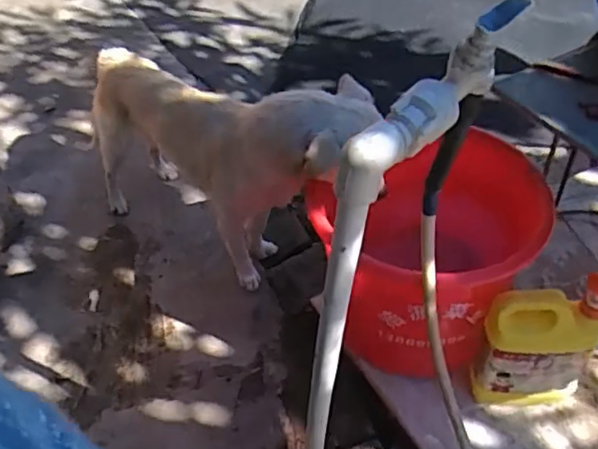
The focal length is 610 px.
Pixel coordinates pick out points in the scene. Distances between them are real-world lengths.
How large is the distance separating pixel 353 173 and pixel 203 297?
0.799 m

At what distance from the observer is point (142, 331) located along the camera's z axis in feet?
3.568

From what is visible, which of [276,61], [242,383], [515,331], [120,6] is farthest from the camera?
[120,6]

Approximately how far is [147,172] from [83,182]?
149mm

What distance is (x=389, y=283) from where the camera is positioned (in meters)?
0.771

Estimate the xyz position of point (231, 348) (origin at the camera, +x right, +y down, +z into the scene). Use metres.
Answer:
(-0.114, 0.209, 1.036)

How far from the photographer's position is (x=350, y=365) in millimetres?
926

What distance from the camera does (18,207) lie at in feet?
4.355

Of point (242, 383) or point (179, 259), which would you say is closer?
point (242, 383)

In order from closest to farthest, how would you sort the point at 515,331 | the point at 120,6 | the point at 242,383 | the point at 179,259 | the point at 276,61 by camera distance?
the point at 515,331 → the point at 242,383 → the point at 179,259 → the point at 276,61 → the point at 120,6

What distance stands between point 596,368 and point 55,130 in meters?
1.289

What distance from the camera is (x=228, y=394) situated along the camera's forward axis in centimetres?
97.8

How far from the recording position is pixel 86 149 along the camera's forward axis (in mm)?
1468

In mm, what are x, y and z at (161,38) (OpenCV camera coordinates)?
(-419, -568, 1874)

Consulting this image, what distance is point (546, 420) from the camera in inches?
34.67

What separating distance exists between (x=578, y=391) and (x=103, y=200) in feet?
3.134

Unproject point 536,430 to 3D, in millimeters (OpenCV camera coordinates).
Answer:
(336, 291, 869)

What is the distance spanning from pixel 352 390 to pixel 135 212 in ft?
1.972

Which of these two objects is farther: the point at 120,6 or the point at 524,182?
the point at 120,6

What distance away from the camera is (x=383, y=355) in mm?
891

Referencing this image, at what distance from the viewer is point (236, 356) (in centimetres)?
102.8

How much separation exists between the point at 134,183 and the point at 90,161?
19.4 centimetres

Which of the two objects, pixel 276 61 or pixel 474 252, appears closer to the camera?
pixel 474 252
